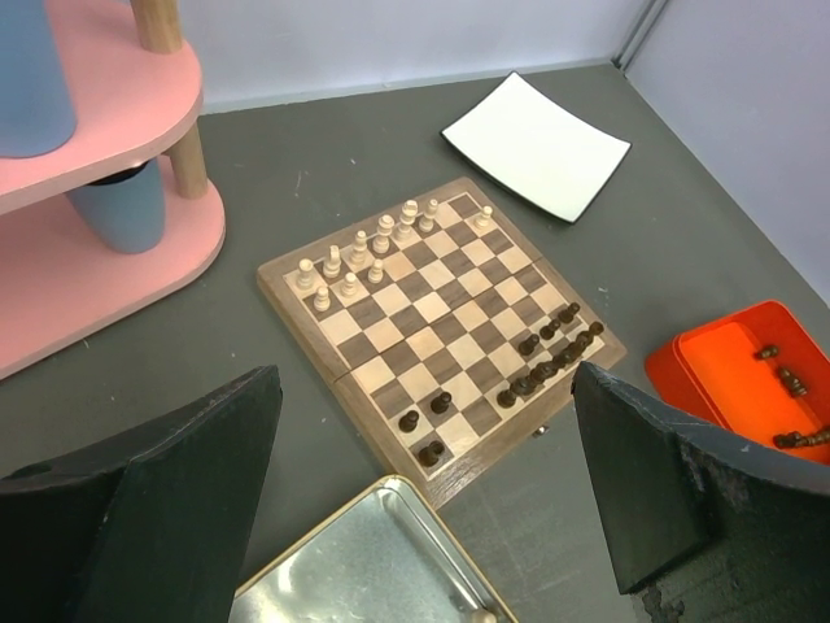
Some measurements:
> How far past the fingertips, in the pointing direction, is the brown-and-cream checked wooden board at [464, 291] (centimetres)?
28.5 cm
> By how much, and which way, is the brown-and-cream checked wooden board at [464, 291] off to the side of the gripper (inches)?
1.7 in to the right
